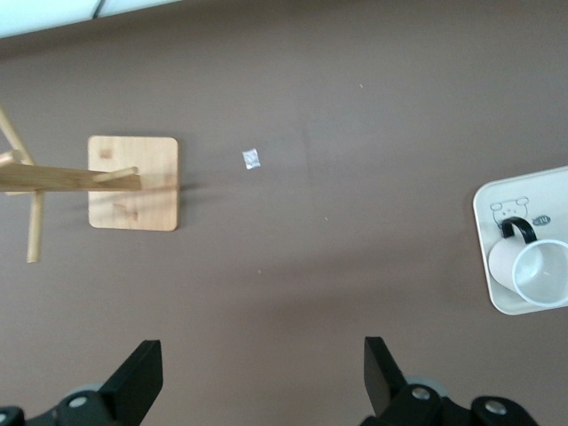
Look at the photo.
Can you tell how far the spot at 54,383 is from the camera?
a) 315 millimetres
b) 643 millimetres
b
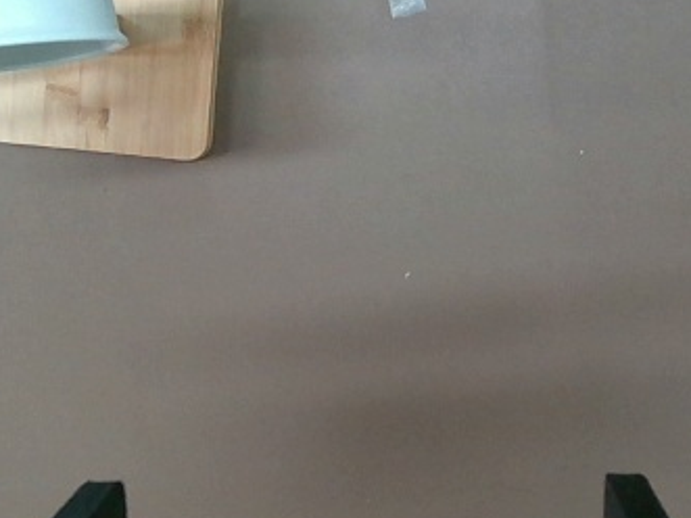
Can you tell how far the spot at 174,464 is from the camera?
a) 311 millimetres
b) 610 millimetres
b
